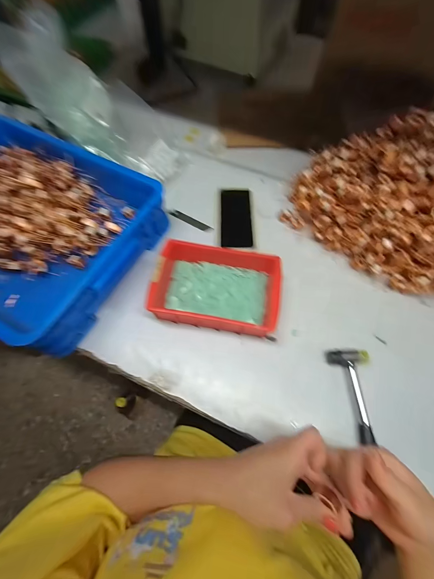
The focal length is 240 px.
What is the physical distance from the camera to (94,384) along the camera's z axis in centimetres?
101.6

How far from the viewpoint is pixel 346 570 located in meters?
0.380

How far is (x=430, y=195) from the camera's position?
1.219 ft

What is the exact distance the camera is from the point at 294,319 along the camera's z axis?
1.384ft

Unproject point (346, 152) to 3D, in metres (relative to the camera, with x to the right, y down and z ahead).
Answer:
(0.249, -0.263, 0.461)

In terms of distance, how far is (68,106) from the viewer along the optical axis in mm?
441

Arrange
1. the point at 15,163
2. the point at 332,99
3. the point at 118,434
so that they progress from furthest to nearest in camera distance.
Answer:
the point at 118,434 → the point at 332,99 → the point at 15,163

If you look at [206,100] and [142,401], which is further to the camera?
[142,401]

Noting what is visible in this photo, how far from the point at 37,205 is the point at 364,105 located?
0.826 metres

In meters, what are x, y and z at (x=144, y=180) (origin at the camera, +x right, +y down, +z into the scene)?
(-0.124, -0.187, 0.413)

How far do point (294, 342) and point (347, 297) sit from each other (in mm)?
136

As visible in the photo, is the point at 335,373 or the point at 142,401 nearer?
the point at 335,373

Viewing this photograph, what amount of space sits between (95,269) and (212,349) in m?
0.218

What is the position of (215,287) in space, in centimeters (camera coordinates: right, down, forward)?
(-0.2, -0.3, 42.8)

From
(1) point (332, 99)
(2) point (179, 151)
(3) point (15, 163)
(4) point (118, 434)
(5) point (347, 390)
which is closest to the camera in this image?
(5) point (347, 390)

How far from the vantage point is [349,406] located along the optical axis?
0.355 metres

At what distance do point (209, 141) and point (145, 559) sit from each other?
0.679 m

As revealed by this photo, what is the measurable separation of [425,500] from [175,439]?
0.377 metres

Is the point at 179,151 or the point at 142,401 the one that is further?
the point at 142,401

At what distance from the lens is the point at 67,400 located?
3.235ft

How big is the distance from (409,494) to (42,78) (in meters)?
0.742

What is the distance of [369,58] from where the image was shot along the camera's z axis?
589mm

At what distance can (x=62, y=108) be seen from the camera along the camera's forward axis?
1.435ft
